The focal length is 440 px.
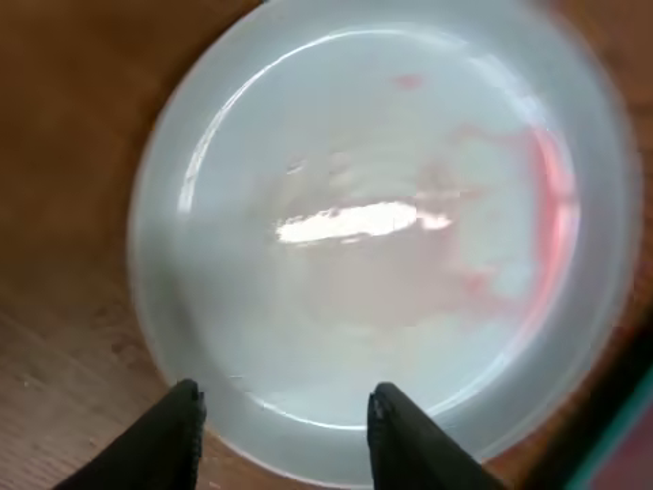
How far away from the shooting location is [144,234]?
14.6 cm

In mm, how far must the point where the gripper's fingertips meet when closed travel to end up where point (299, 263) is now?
71

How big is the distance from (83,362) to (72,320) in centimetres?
1.6

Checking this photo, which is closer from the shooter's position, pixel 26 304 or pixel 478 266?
pixel 26 304

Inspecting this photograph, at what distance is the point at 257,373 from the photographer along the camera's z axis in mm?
164

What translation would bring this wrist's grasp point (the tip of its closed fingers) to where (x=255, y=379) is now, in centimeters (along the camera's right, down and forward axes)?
(-1.8, 1.6, 7.0)

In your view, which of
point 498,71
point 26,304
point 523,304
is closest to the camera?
point 26,304

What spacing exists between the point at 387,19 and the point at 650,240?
0.494ft

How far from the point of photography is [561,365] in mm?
201

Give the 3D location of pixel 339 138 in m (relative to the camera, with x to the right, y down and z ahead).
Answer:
(0.004, -0.038, 0.157)

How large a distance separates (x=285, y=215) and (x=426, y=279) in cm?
6.1

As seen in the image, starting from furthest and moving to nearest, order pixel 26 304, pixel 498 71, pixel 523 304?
pixel 523 304 → pixel 498 71 → pixel 26 304

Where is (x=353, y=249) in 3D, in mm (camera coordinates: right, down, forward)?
(9, 2, 164)

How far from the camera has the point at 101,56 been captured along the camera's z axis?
135 mm

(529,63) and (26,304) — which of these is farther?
(529,63)

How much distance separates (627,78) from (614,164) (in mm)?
34

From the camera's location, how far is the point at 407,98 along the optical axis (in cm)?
16.1

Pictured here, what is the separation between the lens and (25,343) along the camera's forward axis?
0.142 metres

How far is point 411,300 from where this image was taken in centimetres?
17.4

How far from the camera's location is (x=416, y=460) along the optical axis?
0.217ft

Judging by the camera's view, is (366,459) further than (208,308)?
Yes

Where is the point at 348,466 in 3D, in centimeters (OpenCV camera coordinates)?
(0.9, 8.8, 17.7)

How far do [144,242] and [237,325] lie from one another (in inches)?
1.74

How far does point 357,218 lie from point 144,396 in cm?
10.1

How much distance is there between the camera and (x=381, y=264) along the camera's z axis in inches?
6.62

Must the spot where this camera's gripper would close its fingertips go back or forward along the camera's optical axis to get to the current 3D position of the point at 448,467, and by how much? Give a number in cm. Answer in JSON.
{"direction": "back", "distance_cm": 3.3}

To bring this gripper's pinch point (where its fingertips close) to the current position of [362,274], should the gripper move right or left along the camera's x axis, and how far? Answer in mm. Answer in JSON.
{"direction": "right", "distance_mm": 23}
